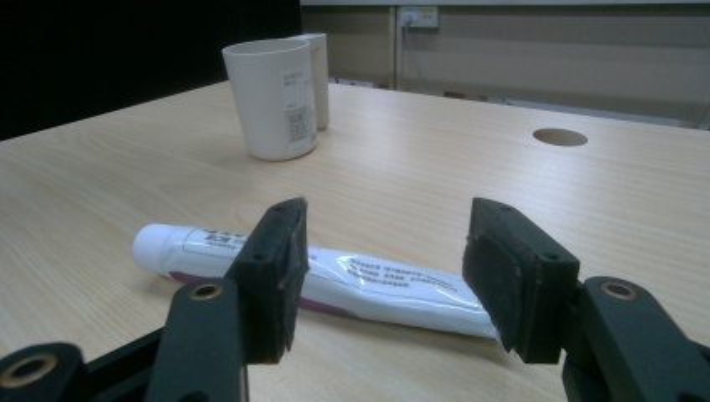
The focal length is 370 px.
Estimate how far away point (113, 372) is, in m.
0.060
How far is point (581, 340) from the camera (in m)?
0.066
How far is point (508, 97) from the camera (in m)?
1.537
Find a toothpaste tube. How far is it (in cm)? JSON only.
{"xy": [369, 288], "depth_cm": 16.9}
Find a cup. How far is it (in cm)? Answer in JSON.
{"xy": [267, 64], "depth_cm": 29.2}
